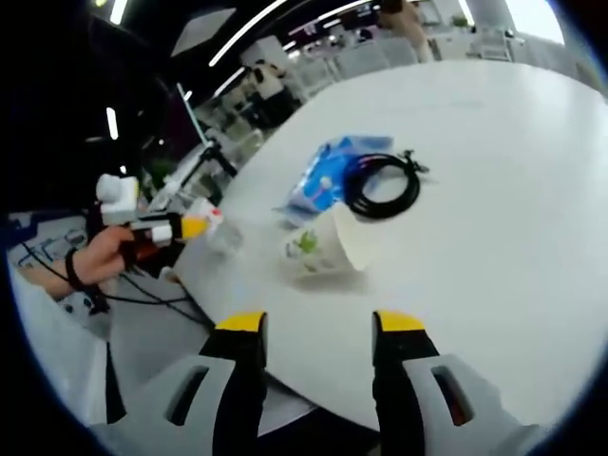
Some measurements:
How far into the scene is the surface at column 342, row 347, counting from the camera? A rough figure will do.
About 17 cm.
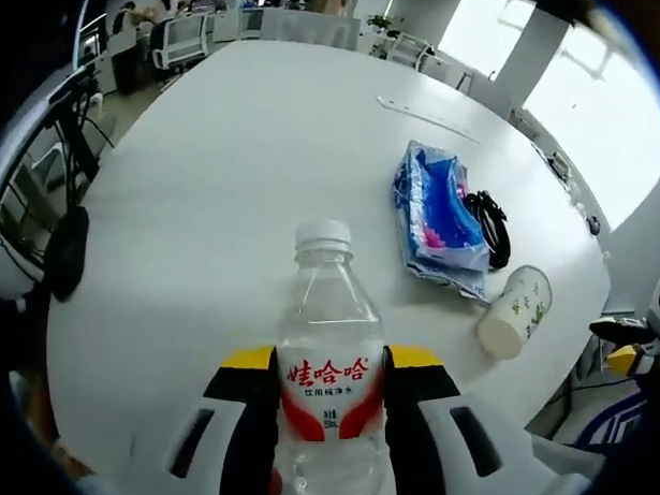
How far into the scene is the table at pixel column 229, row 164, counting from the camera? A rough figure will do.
About 21 cm.
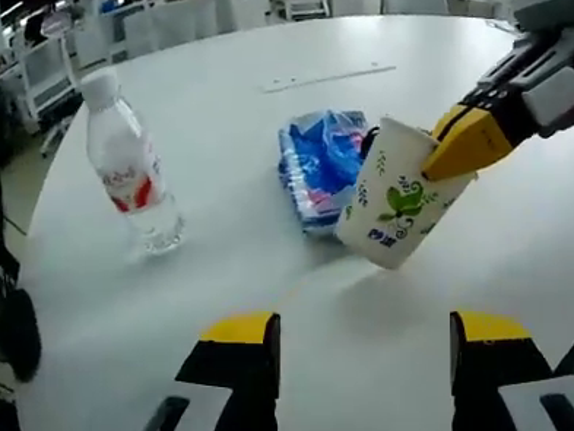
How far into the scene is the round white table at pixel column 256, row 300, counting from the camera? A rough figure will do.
About 25 cm.
